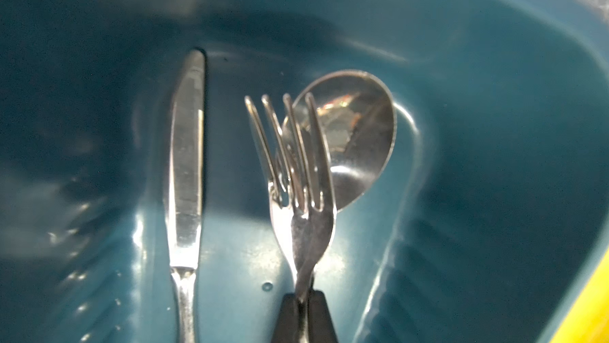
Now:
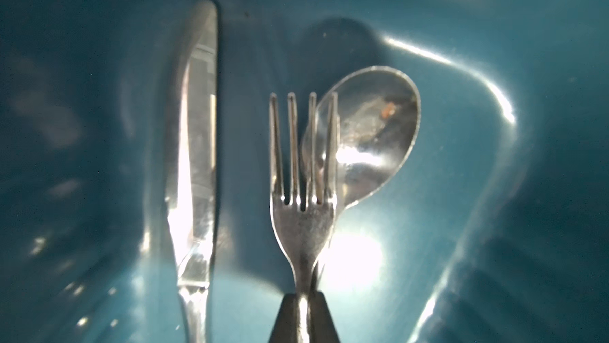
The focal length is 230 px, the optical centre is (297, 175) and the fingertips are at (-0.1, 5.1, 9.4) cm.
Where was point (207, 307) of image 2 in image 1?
[194, 290]
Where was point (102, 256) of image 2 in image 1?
[105, 246]
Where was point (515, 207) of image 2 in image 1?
[429, 196]
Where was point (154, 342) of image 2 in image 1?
[147, 323]
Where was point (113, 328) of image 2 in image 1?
[111, 309]
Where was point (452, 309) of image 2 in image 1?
[394, 280]
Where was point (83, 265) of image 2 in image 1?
[87, 255]
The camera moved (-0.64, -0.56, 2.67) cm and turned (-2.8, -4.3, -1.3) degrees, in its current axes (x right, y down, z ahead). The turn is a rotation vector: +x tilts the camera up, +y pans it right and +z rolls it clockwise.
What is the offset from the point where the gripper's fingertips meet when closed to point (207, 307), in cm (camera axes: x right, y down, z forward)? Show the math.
In image 1: (194, 290)
Lens distortion: small
Corrected for the turn = (194, 290) rotated by (2.8, 4.3, 1.3) degrees = (214, 271)
Parallax in y = 271 - 307 = -36 px
Pixels from centre = 271 - 175 = 96 px
Depth = (focal length × move down - pixels from centre × move ahead) / parallax = (230 × (-0.56) - 96 × 2.67) / (-36) = (-128.8 - 256.32) / (-36) = -385.12 / (-36) = 10.7 cm
Right of the camera ≈ -4.2 cm
Down from the camera ≈ 5.7 cm
From the fingertips = (right, down, depth) - fingertips = (-4.2, 5.7, 10.7) - (-0.1, 5.1, 9.4) = (-4.1, 0.6, 1.3) cm
Between the fingers? maybe
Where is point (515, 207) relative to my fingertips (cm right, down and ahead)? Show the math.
In image 1: (429, 196)
Lens distortion: small
Corrected for the turn = (429, 196) rotated by (2.8, 4.3, 1.3) degrees = (452, 189)
Parallax in x = 452 - 515 = -63 px
Pixels from centre = 452 - 297 = 155 px
Depth = (focal length × move right - pixels from centre × move ahead) / parallax = (230 × (-0.64) - 155 × 2.67) / (-63) = (-147.2 - 413.85) / (-63) = -561.05 / (-63) = 8.9 cm
Right of the camera = (x - centre x) × depth / focal length = (515 - 297) × 8.9 / 230 = 8.4 cm
Down from the camera = (y - centre y) × depth / focal length = (207 - 175) × 8.9 / 230 = 1.2 cm
From the fingertips = (right, down, depth) - fingertips = (8.4, 1.2, 8.9) - (-0.1, 5.1, 9.4) = (8.5, -3.9, -0.5) cm
Between the fingers? no
